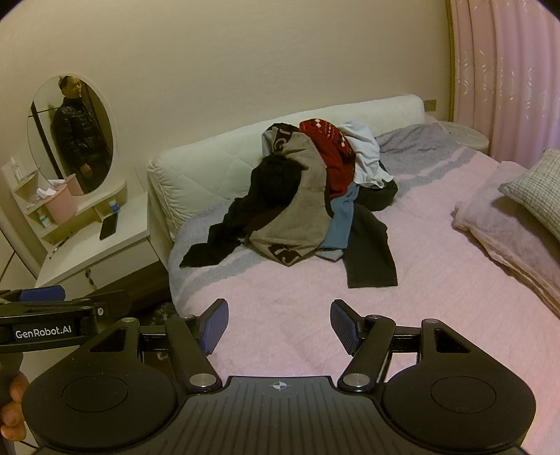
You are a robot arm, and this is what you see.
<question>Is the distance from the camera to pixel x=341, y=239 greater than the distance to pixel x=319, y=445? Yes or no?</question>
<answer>yes</answer>
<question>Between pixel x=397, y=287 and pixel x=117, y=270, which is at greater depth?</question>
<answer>pixel x=117, y=270</answer>
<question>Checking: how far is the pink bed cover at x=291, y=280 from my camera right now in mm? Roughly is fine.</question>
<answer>694</answer>
